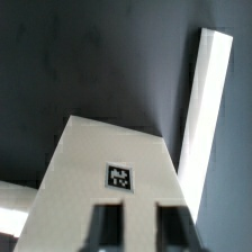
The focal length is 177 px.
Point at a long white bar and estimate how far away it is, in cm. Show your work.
Location: (205, 101)
Opposite edges: (185, 123), (214, 128)
Span in pixels = √((214 - 185)² + (128 - 123)²) = 29 px
True span ≈ 3.6 cm
Distance from the camera = focal length × true span / span in pixels = 177 × 3.6 / 29 = 22.0 cm
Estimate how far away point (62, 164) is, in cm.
15.5
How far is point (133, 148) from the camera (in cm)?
20.2
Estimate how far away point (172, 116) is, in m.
0.231
